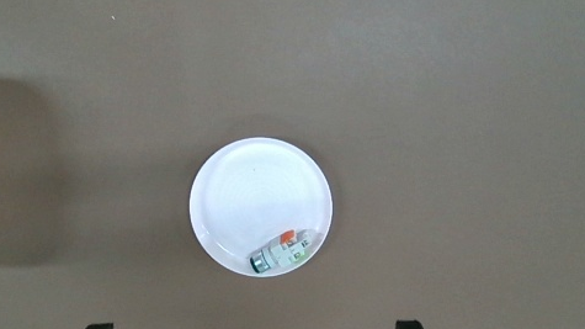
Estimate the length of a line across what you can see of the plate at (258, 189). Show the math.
Real span ~ 18.5 cm
Opposite edges: (190, 207), (331, 207)
Span in pixels = 331 - 190 = 141 px
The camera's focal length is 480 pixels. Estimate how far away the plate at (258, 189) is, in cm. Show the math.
Distance from the camera = focal length * real span / span in pixels = 480 * 18.5 / 141 = 63.0 cm
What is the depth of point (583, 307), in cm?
64.2
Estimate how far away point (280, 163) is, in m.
0.620
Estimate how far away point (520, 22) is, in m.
0.592
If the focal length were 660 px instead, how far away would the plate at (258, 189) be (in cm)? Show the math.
Distance from the camera = focal length * real span / span in pixels = 660 * 18.5 / 141 = 86.6 cm
